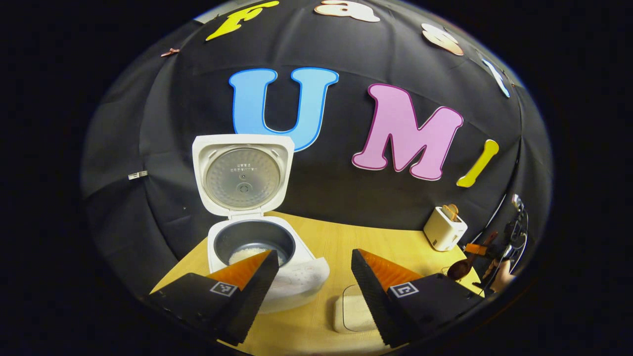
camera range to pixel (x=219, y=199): 35.6 cm.
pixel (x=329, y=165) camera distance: 50.3 cm.
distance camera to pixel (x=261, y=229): 42.6 cm.
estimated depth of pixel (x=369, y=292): 8.2 cm.
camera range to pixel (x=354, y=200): 58.4 cm.
